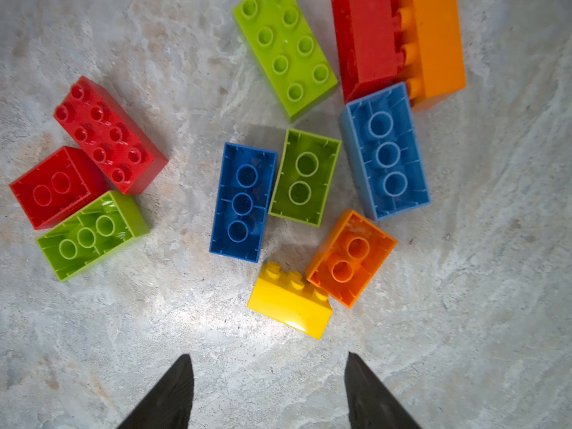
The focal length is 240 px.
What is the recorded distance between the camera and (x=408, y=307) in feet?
0.572

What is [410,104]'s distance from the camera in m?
0.148

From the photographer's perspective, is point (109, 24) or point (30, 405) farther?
point (30, 405)

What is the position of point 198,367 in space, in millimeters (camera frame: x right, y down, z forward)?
(-69, 111, 177)

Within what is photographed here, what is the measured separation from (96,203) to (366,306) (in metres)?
0.195

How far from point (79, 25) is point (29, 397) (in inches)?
10.97

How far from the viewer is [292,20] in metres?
0.137

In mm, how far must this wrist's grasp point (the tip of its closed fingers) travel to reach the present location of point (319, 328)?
58

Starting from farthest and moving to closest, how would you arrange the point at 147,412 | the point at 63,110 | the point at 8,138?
the point at 8,138
the point at 63,110
the point at 147,412

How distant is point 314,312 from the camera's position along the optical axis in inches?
5.59

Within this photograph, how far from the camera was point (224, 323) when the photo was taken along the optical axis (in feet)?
0.573

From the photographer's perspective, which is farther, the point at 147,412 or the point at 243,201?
the point at 243,201

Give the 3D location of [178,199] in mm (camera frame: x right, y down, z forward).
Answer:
(-78, -10, 167)

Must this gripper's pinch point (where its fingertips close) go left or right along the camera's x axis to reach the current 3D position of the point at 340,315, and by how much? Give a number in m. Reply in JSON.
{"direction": "right", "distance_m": 0.046}

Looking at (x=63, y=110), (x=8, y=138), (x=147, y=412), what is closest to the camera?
(x=147, y=412)

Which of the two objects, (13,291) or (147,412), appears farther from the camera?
(13,291)

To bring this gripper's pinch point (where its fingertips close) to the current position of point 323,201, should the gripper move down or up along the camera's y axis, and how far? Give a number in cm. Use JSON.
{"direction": "up", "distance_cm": 6.2}

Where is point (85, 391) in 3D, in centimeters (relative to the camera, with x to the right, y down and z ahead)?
(-16.8, 13.8, 17.9)

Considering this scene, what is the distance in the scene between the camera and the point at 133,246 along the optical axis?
0.558 feet

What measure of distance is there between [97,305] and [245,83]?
0.190m

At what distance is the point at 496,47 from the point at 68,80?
280 mm

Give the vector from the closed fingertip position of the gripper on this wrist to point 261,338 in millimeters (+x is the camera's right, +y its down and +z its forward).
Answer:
(-11, 32, 84)

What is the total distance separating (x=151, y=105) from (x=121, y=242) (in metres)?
0.090

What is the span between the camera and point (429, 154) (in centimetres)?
16.6

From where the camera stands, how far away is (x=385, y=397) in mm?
70

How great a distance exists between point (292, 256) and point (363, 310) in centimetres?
6.2

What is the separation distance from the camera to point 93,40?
158mm
